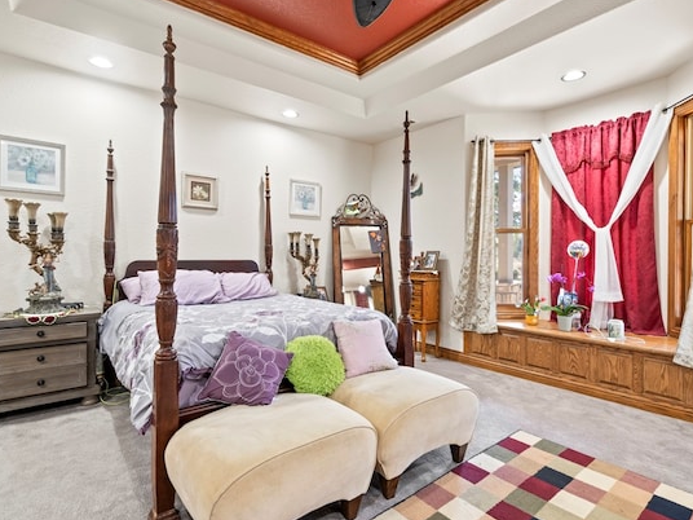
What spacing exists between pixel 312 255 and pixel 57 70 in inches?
111

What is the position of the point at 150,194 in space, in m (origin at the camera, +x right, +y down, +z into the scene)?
(-1.87, -0.63, 3.80)

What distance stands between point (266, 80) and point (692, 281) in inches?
152

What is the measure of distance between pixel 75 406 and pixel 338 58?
3667mm

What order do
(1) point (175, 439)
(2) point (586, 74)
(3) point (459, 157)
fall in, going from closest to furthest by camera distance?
1. (1) point (175, 439)
2. (2) point (586, 74)
3. (3) point (459, 157)

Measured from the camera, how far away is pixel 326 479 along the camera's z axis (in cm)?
159

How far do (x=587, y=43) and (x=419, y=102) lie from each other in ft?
5.00

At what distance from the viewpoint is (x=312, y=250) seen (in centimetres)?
463

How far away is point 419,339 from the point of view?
4642 mm

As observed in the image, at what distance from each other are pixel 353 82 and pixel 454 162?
140 centimetres

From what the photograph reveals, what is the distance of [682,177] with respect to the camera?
10.4 feet

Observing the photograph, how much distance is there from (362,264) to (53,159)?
3222 mm

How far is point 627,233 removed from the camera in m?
3.49

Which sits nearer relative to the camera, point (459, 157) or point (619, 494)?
point (619, 494)

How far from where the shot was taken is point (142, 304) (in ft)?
10.4

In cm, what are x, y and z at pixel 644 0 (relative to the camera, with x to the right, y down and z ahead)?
(183, -159, 228)

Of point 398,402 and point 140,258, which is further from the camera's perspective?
point 140,258

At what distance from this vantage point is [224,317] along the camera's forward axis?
8.55 feet

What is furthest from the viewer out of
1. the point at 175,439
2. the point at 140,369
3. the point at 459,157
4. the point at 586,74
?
the point at 459,157

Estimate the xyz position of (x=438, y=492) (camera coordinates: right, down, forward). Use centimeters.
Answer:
(47, 116, 191)

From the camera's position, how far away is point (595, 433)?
2501 mm

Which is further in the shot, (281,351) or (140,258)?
(140,258)

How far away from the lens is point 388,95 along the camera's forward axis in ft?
13.2
